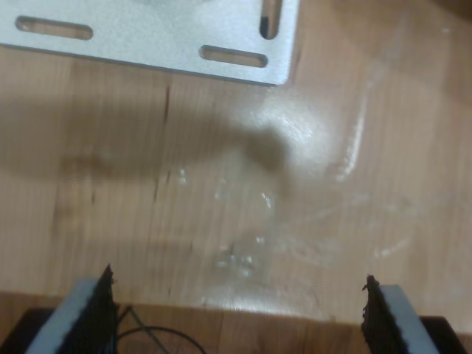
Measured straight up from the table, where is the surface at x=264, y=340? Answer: It's 0.000 m up.
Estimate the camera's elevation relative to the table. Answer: It's 0.215 m up.
